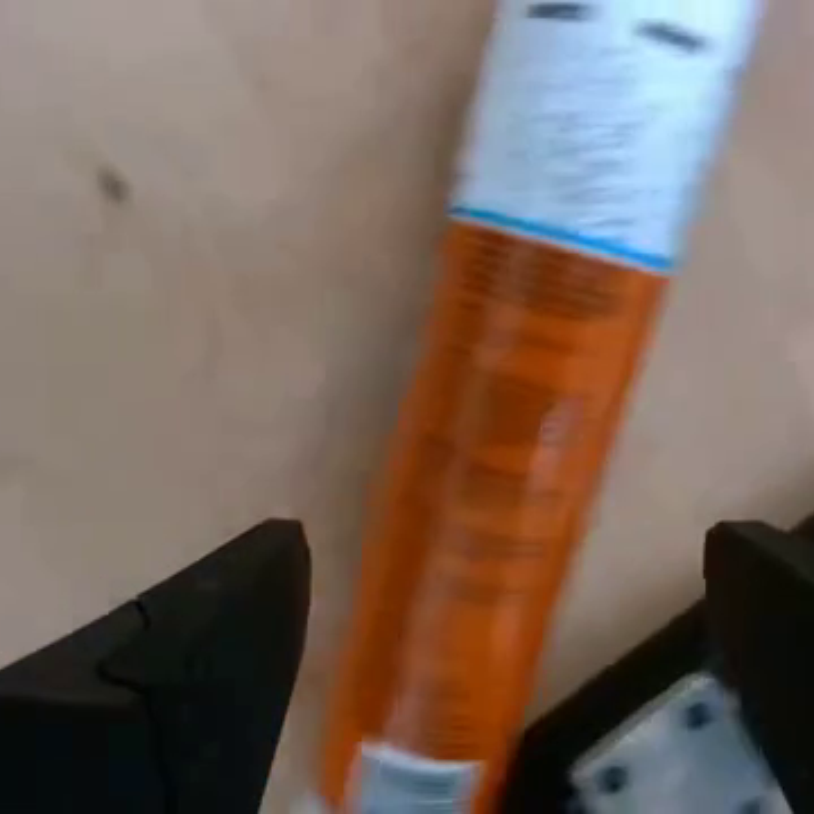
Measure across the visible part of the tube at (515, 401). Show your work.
True size ≈ 4.4 cm
Endpoints: (417, 371), (615, 433)
Apparent size = sqrt((615 - 417)^2 + (433 - 371)^2) = 207 px
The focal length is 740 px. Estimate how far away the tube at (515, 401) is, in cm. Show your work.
Depth = focal length * true size / apparent size = 740 * 4.4 / 207 = 15.7 cm
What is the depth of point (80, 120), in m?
0.145
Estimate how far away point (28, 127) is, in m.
0.143
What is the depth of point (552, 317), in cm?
14.1
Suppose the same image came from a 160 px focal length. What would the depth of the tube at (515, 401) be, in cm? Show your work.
Depth = focal length * true size / apparent size = 160 * 4.4 / 207 = 3.4 cm
